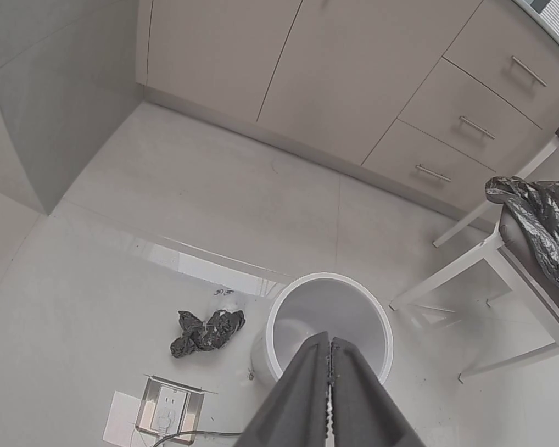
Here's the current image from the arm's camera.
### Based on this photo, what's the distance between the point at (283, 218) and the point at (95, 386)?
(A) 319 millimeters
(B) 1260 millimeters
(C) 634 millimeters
C

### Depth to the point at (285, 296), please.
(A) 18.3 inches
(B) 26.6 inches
A

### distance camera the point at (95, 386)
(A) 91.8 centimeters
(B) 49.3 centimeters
B

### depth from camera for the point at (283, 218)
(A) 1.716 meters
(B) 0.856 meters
B

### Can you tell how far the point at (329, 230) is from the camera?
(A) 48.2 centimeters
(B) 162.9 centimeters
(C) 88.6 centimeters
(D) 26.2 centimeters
C

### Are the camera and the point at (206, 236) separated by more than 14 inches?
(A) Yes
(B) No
A

